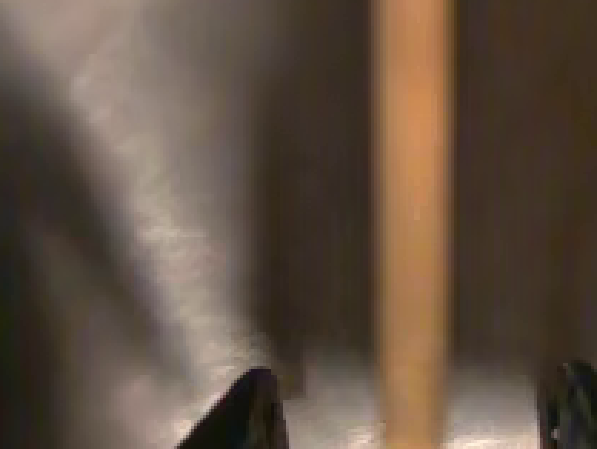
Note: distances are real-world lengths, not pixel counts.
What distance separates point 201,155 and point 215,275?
1.4 centimetres

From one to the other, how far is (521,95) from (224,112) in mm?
32

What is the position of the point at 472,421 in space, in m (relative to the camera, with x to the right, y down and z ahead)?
(0.020, 0.022, 0.106)

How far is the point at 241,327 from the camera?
109 mm

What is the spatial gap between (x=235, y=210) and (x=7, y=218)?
27mm

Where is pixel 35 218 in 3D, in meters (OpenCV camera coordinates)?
(-0.030, -0.001, 0.110)

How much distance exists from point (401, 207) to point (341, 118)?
0.01 m

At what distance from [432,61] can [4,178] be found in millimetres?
51

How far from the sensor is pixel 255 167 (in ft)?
0.34

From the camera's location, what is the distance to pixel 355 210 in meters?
0.10

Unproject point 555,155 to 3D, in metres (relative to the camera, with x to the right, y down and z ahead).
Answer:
(0.028, -0.007, 0.097)

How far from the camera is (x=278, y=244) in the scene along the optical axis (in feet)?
0.34

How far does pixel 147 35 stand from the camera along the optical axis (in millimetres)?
102

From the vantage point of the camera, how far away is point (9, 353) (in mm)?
115

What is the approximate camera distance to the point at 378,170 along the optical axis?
0.10 meters

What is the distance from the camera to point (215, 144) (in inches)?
4.09

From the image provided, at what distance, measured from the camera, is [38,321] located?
0.11m
